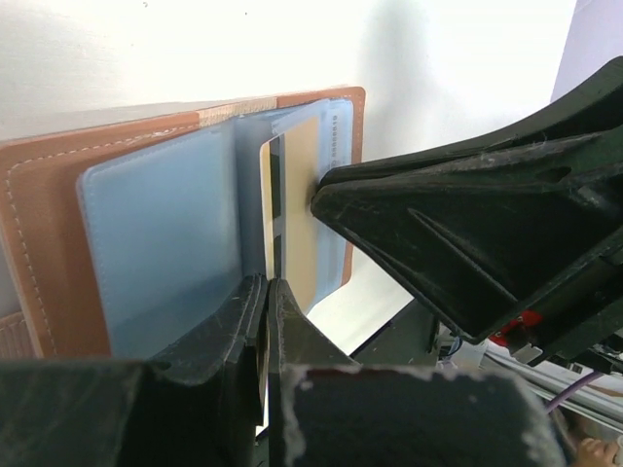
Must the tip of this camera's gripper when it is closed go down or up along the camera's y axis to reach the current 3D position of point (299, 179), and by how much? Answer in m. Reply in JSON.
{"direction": "up", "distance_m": 0.039}

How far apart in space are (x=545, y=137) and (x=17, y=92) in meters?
0.163

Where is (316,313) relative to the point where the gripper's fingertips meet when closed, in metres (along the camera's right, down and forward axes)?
(0.018, 0.025, 0.079)

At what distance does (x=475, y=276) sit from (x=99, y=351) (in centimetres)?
12.6

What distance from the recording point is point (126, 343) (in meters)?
0.113

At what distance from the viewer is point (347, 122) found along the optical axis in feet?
0.615

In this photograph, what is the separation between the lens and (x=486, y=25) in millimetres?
322

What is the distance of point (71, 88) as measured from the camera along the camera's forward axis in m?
0.098

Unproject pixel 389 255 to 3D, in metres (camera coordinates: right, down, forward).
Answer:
(0.030, 0.008, 0.164)

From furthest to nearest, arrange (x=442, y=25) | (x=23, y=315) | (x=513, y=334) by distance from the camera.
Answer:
(x=442, y=25)
(x=513, y=334)
(x=23, y=315)

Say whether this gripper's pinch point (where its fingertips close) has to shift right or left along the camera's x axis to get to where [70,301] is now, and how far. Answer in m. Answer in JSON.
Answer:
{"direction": "left", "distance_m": 0.046}

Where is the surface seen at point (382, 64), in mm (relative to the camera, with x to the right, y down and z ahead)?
(35, -84, 214)

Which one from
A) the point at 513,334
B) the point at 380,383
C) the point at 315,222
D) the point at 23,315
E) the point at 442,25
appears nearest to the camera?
the point at 380,383

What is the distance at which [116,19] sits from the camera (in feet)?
0.335

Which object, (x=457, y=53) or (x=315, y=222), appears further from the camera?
(x=457, y=53)

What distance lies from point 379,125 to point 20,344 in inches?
7.44

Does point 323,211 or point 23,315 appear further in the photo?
point 323,211

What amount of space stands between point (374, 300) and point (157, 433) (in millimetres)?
258

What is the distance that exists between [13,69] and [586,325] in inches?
6.94

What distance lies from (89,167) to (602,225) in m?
0.148

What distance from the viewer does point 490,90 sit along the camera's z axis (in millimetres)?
373

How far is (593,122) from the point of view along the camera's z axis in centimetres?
15.1

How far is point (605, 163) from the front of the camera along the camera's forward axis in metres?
0.124

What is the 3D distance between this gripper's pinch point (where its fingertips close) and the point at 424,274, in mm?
60

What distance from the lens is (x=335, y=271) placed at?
21.4 cm

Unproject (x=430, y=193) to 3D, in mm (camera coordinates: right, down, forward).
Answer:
(41, -14, 148)

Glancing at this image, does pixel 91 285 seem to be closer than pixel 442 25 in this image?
Yes
